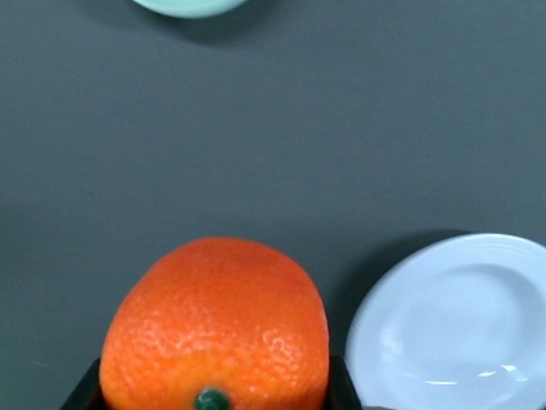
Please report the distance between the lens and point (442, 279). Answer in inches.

Depth: 17.8 inches.

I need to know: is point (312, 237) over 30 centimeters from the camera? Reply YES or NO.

YES

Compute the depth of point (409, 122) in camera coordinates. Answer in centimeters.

About 42.3 centimeters.

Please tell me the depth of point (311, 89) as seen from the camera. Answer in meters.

About 0.405 meters.

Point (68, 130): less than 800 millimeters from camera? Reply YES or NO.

YES

